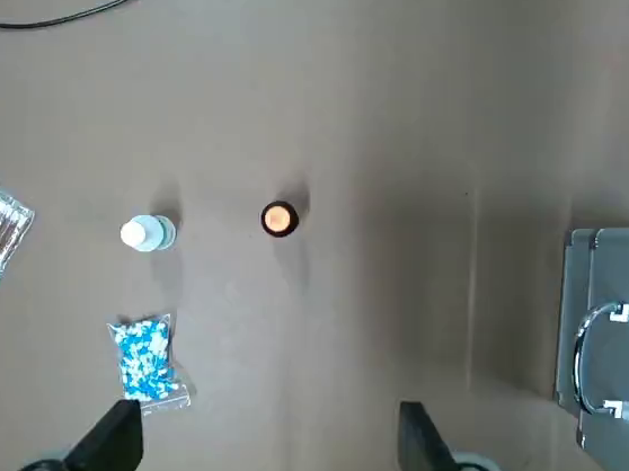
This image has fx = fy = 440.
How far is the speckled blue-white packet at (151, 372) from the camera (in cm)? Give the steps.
Real span: about 13.3 cm
Opposite edges: (140, 321), (160, 409)
Span in pixels = sqrt((160 - 140)^2 + (409 - 321)^2) = 90 px
Distance = focal length * real span / span in pixels = 440 * 13.3 / 90 = 65.0 cm
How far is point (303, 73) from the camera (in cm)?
58.6
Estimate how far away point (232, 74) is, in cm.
58.8
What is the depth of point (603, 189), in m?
0.589
